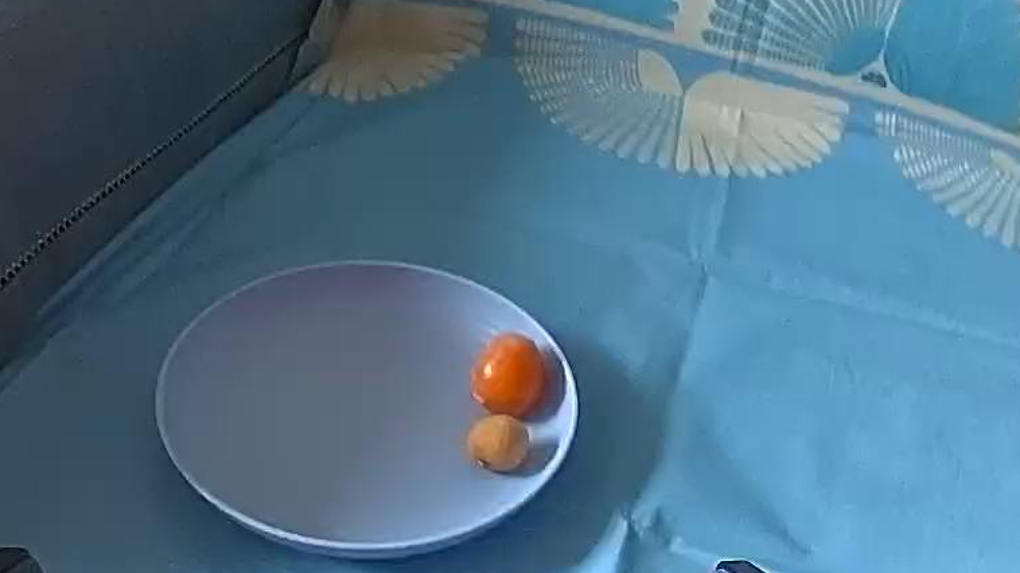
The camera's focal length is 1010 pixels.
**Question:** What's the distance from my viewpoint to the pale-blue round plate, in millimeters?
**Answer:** Approx. 483 millimeters.

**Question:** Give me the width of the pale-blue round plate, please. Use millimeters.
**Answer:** Approx. 195 millimeters.

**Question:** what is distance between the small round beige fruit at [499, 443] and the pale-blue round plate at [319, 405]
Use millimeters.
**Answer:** Approx. 92 millimeters.

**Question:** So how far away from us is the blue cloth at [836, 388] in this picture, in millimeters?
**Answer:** Approx. 495 millimeters.

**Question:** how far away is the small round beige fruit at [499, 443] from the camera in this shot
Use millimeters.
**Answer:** Approx. 445 millimeters.

